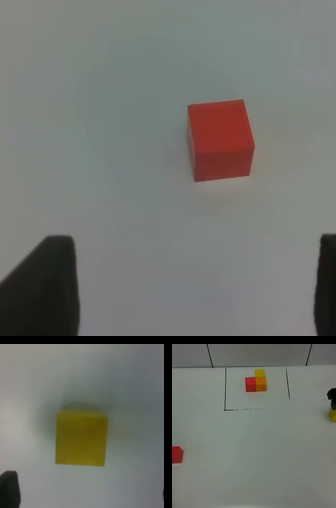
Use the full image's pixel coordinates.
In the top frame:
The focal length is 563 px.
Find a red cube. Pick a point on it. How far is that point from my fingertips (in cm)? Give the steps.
Where the fingertips would meet: at (203, 253), depth: about 12.4 cm
Red cube: at (219, 139), depth: about 35.3 cm
Forward = object depth - fingertip depth = 35.3 - 12.4 = 22.9 cm
Right of the fingertips: about 1.7 cm
Down from the fingertips: about -1.6 cm
Distance = sqrt(forward^2 + right^2 + down^2) = sqrt(22.9^2 + 1.7^2 + (-1.6)^2) = 23.0 cm
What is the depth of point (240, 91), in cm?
43.2
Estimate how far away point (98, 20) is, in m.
0.48
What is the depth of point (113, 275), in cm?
33.6
